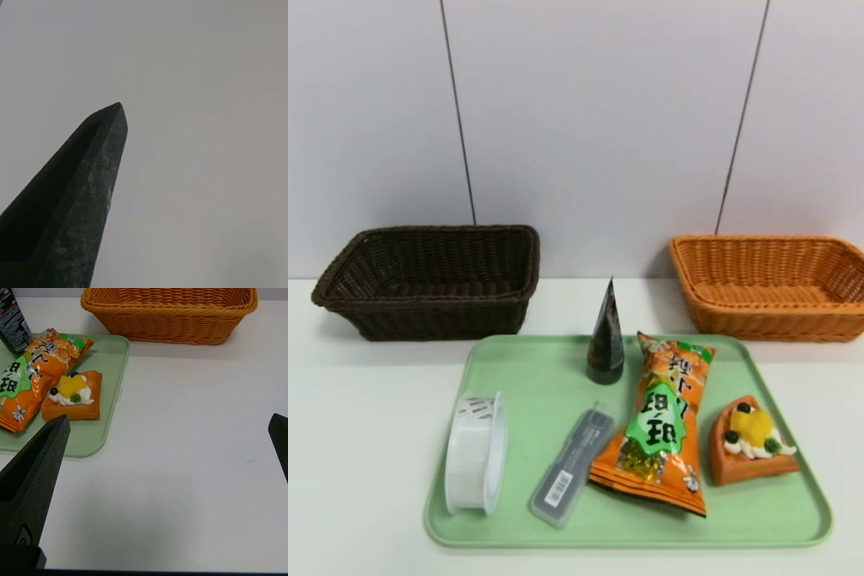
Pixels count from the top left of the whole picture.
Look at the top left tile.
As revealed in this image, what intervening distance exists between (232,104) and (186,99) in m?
0.04

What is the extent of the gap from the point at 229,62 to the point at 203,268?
0.17 meters

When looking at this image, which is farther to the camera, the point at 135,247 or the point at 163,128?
the point at 163,128

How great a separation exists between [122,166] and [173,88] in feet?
0.25

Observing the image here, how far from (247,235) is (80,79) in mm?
207

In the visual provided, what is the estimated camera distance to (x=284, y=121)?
31.7 centimetres

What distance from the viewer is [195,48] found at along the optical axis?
15.36 inches

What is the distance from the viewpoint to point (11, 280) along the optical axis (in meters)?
0.08

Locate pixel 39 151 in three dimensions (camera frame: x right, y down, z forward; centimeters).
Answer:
(-7.5, 0.5, 37.9)

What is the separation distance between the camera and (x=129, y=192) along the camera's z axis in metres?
0.33

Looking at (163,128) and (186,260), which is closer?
(186,260)

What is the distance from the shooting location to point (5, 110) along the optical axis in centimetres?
41.9

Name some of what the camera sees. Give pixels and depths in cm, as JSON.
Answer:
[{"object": "tabletop", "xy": [264, 218], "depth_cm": 28.2}]

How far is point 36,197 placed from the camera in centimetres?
9.4

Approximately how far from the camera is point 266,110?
0.33 m

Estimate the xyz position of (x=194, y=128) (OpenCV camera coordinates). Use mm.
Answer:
(38, -12, 342)

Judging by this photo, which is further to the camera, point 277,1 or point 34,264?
point 277,1

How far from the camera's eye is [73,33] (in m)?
0.45
